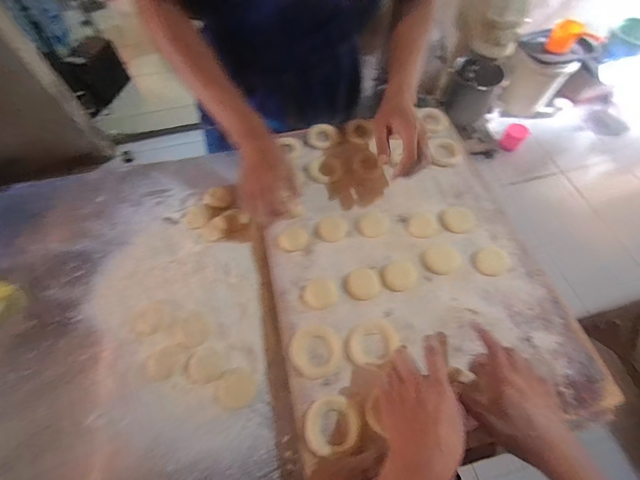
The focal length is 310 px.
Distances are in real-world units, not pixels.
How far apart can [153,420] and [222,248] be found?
0.870 ft

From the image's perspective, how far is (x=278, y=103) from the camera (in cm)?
61.1

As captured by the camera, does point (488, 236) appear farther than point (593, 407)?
Yes

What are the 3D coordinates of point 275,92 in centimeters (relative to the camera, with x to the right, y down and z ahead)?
(-8.6, -28.5, 59.5)

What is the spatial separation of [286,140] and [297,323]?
36.7 centimetres

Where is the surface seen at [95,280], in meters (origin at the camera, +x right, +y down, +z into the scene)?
(-0.386, 0.070, 0.531)

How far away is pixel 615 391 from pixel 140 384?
65.3 cm

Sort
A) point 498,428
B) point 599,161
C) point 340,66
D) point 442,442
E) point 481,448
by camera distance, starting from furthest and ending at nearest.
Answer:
1. point 599,161
2. point 340,66
3. point 481,448
4. point 498,428
5. point 442,442

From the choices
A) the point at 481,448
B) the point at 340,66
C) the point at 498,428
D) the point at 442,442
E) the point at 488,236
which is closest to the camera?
the point at 442,442

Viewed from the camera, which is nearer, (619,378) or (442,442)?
(442,442)

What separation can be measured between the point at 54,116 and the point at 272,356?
1.756 meters

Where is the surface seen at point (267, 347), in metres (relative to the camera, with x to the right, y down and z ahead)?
(-0.082, 0.168, 0.484)

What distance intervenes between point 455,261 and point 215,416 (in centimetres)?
43.0

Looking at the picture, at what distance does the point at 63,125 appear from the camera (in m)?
1.529

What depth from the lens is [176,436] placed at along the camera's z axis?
1.381 feet

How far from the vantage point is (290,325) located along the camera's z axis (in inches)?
18.07

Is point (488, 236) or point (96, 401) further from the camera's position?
point (488, 236)

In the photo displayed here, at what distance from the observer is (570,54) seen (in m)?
1.810

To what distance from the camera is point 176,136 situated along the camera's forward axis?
2079 mm

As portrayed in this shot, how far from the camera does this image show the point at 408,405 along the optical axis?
33.2cm

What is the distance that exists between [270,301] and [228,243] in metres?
0.129

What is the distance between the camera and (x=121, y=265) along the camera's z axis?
53.5 centimetres

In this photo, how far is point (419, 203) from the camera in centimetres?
56.1
